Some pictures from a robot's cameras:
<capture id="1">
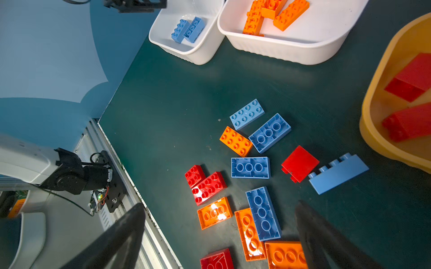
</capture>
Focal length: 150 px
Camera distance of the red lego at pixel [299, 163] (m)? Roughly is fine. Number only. 0.22
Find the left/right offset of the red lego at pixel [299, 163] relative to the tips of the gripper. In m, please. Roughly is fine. right by 0.12
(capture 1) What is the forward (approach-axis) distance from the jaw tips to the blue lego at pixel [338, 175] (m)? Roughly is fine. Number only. 0.09
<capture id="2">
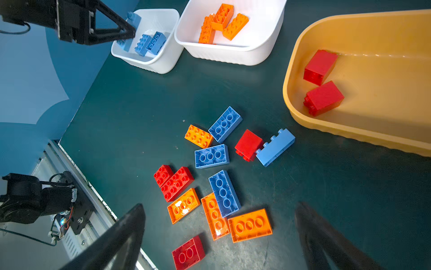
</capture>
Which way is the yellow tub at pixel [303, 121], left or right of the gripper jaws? right
